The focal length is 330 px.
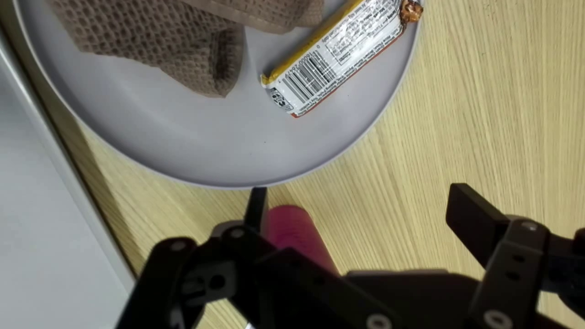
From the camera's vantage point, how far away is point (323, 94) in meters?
0.247

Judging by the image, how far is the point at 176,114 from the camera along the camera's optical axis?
26.2 cm

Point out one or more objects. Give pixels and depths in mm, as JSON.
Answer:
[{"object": "brown cloth", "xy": [192, 50], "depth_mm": 212}, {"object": "cup", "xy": [297, 233], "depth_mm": 290}, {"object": "wrapped snack bar", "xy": [338, 55], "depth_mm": 232}, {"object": "grey plate", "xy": [273, 151], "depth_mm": 291}]

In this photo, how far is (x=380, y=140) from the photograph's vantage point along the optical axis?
0.310 meters

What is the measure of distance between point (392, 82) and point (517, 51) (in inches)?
4.72

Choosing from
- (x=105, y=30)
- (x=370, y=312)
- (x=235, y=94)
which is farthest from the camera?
(x=235, y=94)

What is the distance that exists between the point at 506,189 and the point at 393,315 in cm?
36.6

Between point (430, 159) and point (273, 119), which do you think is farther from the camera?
point (430, 159)

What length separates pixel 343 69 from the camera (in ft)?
0.779

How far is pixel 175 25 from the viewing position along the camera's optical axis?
18.3 centimetres

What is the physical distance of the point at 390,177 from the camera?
0.334 meters

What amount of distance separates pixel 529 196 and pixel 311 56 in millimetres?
316

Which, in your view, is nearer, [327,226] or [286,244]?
[286,244]

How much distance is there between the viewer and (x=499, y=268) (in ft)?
0.279

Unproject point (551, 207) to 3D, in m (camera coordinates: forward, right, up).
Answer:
(0.395, 0.304, -0.056)

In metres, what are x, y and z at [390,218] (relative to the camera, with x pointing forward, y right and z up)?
(0.361, 0.102, -0.063)

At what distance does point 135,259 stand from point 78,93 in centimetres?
17.3

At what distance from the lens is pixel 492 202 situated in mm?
374
